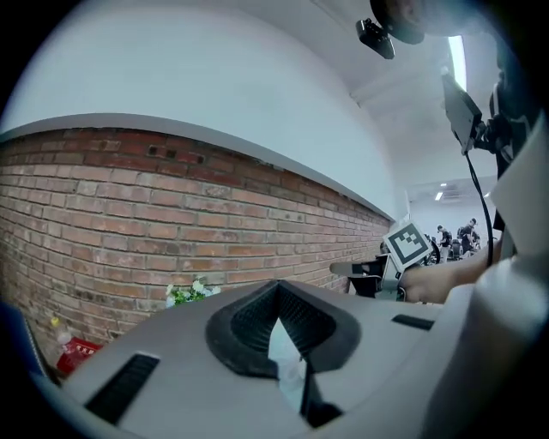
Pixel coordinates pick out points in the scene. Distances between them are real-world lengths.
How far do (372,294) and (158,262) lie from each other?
2.063 ft

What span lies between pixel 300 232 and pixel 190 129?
0.675 metres

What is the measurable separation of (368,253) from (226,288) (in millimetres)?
1521

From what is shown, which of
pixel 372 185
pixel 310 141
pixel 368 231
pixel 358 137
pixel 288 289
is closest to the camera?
pixel 288 289

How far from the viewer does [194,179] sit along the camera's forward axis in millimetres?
434

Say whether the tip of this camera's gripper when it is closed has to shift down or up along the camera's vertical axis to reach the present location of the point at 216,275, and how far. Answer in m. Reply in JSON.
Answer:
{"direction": "down", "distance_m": 0.174}

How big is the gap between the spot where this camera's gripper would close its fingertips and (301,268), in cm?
65.5

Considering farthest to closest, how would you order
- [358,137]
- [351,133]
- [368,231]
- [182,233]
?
[368,231], [358,137], [351,133], [182,233]

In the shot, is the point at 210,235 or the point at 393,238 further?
the point at 210,235

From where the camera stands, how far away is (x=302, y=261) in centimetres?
70.8

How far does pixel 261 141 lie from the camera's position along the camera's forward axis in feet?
1.418

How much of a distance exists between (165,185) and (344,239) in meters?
1.159

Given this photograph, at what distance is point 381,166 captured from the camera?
1353 mm

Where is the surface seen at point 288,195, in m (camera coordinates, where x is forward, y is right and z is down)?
(0.668, 0.075, -0.118)

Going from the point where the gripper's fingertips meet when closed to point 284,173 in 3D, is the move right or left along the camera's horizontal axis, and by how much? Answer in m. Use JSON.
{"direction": "right", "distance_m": 0.044}

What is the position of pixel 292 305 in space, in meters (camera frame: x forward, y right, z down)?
(0.085, 0.014, 0.065)

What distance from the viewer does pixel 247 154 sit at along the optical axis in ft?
1.648

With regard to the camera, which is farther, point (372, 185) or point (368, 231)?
point (368, 231)

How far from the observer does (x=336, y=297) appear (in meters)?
0.076

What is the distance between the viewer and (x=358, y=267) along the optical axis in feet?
0.680

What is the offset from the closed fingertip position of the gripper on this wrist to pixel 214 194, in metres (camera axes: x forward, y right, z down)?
(0.366, -0.241, -0.148)

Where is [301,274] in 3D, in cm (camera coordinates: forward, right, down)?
(70.4, 15.6, 32.6)

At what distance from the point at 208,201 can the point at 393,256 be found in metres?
0.549

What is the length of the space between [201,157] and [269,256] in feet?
1.719

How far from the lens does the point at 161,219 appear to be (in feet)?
1.214

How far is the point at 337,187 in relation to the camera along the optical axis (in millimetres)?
766

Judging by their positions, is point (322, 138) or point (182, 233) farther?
point (322, 138)
